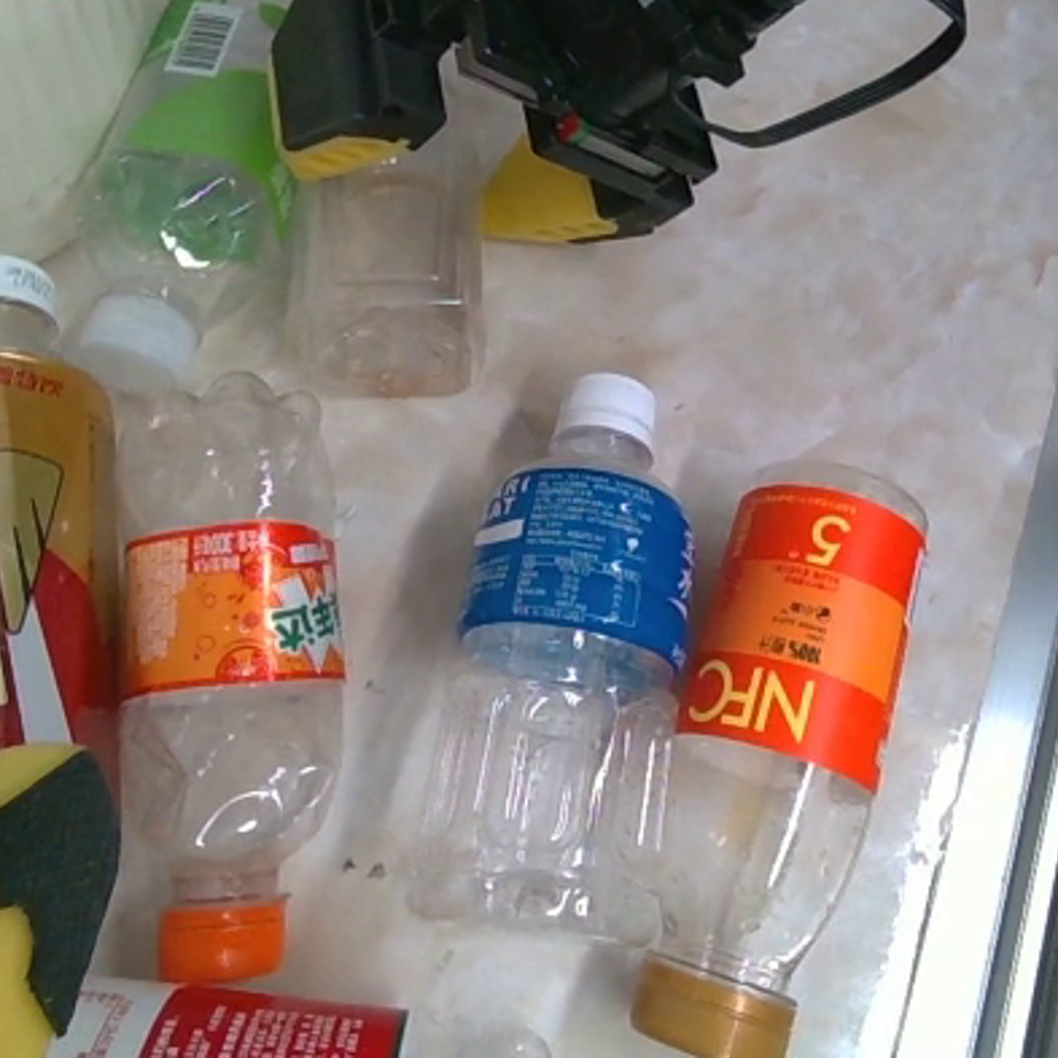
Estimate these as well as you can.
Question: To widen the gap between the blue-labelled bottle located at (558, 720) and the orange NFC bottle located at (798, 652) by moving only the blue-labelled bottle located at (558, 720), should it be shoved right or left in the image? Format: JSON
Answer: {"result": "left"}

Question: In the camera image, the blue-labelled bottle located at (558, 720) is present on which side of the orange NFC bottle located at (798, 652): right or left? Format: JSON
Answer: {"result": "left"}

